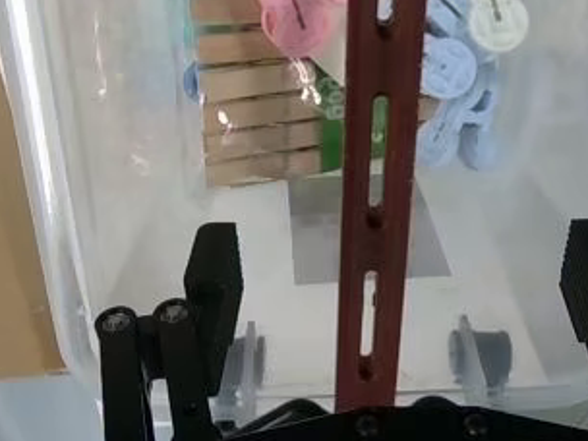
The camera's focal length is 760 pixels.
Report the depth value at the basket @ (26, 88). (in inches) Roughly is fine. 8in
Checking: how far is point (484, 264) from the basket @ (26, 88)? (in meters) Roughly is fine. 0.19m
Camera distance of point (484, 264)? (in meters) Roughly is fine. 0.30m
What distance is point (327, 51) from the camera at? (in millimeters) 308mm
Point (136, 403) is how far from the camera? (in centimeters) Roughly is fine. 14cm
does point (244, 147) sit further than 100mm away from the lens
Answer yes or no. Yes
